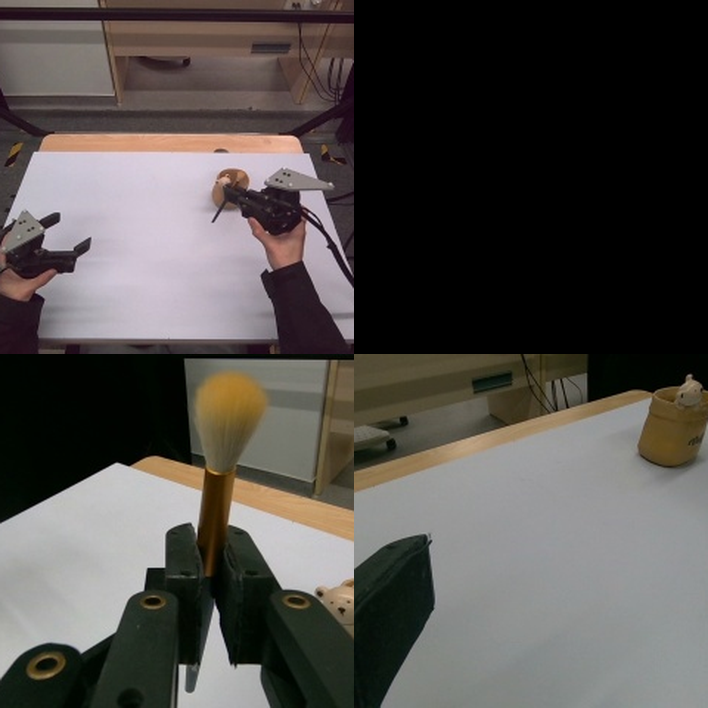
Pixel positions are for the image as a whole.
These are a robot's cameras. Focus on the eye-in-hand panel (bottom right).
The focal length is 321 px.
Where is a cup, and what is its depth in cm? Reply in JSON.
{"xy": [676, 427], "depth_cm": 37.5}
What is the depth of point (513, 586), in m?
0.26
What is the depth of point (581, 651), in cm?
21.8
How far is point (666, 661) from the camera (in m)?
0.21
